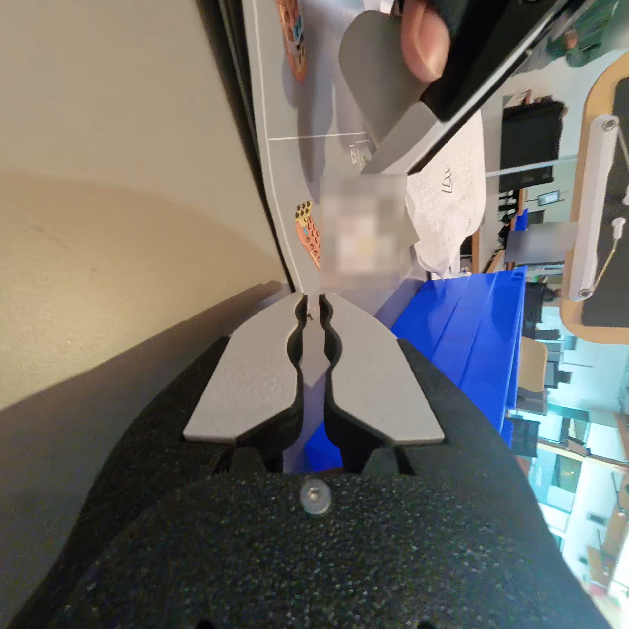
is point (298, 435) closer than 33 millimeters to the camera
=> No
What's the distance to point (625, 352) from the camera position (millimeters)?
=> 4643 millimeters
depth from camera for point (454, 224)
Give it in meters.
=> 0.322 meters
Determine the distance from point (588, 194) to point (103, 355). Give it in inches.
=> 19.1 inches
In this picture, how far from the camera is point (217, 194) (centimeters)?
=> 11.6 centimeters
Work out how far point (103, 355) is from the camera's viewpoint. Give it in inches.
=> 3.5 inches
